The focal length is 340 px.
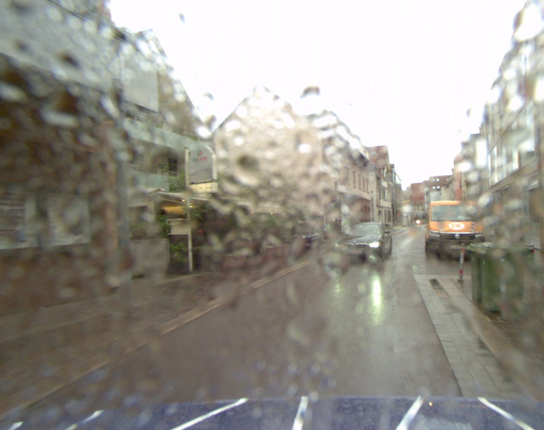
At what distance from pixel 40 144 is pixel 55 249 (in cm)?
193

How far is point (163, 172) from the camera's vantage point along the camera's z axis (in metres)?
24.8

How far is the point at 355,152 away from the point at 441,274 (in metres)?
18.7

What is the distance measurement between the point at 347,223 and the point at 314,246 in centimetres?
535

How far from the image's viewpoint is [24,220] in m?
6.45

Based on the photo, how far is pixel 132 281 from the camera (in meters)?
11.9

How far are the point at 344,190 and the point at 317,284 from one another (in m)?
17.8

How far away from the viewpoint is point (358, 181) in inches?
1208

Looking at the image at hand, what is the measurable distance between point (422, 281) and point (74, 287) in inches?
308

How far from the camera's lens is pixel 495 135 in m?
22.7

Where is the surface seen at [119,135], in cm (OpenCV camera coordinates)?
(-240, -127, 588)

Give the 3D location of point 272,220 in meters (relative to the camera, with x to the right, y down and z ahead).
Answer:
(0.14, 0.22, 14.57)

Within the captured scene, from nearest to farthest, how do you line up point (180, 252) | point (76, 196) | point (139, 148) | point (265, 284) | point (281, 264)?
point (76, 196), point (265, 284), point (180, 252), point (281, 264), point (139, 148)

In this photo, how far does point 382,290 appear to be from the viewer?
7701mm

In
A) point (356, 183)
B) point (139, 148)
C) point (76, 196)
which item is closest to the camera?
point (76, 196)

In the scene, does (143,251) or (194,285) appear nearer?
(194,285)

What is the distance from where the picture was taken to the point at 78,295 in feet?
23.5

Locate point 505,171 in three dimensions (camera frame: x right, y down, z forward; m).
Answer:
(14.39, -2.65, 19.80)

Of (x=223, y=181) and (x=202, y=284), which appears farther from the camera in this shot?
(x=223, y=181)

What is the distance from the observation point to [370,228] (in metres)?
14.2

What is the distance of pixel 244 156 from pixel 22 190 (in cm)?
1905

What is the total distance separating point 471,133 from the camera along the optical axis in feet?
143

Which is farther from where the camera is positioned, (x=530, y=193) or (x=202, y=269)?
(x=530, y=193)
